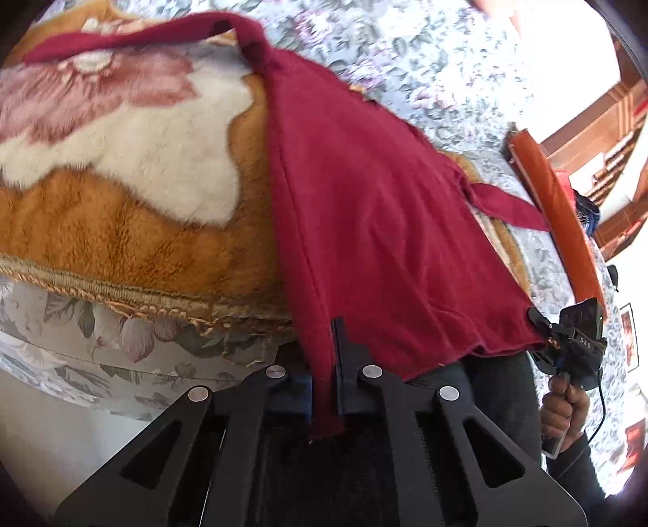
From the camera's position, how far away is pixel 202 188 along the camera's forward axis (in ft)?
0.387

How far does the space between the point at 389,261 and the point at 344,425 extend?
11.0 centimetres

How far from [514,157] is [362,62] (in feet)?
1.728

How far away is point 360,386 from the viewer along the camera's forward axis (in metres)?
0.072

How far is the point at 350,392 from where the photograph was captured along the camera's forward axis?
0.070 m

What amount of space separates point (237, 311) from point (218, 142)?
102mm

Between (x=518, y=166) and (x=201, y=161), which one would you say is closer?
(x=201, y=161)

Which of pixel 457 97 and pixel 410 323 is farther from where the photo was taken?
pixel 457 97

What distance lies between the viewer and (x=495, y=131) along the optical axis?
1.735 ft

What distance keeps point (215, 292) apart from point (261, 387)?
67 mm

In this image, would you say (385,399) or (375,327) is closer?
(385,399)

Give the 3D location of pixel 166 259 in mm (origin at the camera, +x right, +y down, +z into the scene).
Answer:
(-75, -3, 105)

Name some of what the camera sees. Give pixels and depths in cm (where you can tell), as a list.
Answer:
- orange bolster (555, 211)
- dark red garment (365, 227)
- orange-and-white plush blanket (122, 211): 9.0 cm
- grey floral bedspread (405, 61): 38.5 cm

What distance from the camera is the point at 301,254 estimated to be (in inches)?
4.08

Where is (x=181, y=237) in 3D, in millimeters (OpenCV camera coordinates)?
(-68, -14, 108)

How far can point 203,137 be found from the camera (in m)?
0.126

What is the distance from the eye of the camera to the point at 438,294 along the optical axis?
0.176m

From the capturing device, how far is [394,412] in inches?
2.24
